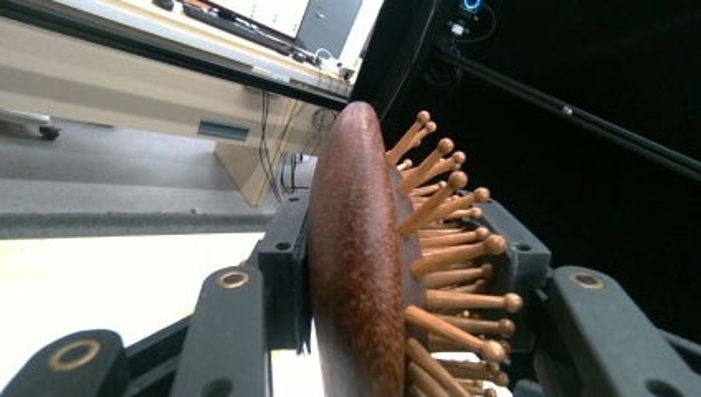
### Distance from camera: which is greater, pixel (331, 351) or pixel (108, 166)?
pixel (108, 166)

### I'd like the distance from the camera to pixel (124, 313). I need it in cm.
35.4

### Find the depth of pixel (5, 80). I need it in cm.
104.0

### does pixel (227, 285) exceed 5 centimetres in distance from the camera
yes

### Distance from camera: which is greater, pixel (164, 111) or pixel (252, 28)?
pixel (252, 28)

